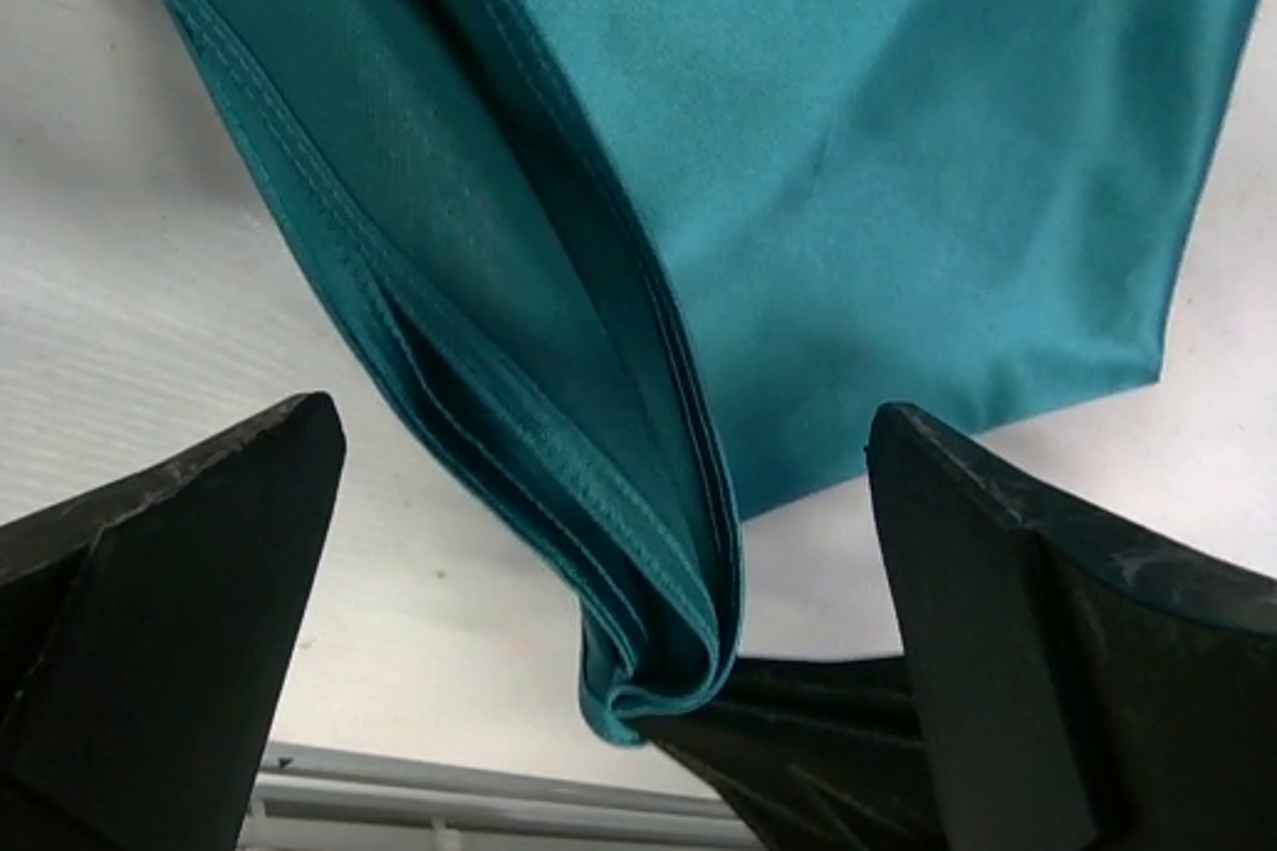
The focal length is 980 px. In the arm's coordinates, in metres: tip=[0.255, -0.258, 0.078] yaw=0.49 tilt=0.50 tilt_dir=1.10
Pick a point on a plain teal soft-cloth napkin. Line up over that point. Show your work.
Plain teal soft-cloth napkin: at (713, 77)
Going straight down, the gripper lands at: (573, 375)
Error right in the image ≈ 0.050 m
Error up in the image ≈ 0.024 m
Image right, in the arm's axes = (cos(yaw), sin(yaw)) = (cos(0.49), sin(0.49)) = (0.882, 0.471)
Image up, in the arm's axes = (-sin(yaw), cos(yaw)) = (-0.471, 0.882)
Move = error right · image right + error up · image up = 0.050 · (0.882, 0.471) + 0.024 · (-0.471, 0.882) = (0.033, 0.045) m
New position = tip + move = (0.255, -0.258) + (0.033, 0.045) = (0.288, -0.213) m
Length of the move = √(0.033² + 0.045²) = 0.056 m
Lined up already (within 0.02 m)? 0.056 ≥ 0.02, so no
